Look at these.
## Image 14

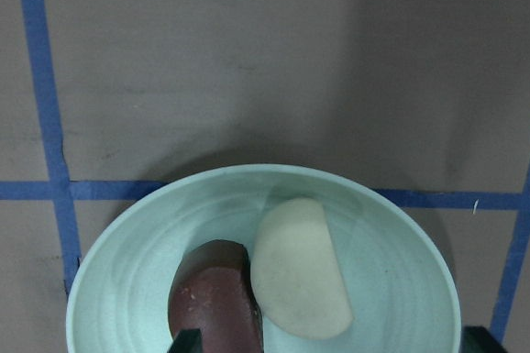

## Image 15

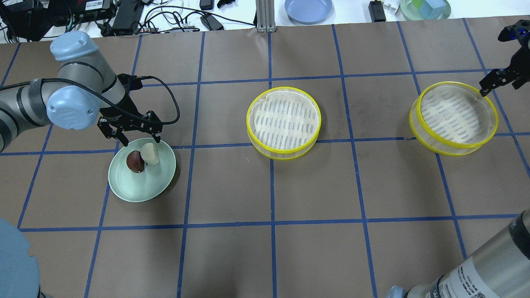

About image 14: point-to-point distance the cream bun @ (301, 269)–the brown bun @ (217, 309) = 4 centimetres
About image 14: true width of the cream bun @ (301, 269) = 4 centimetres
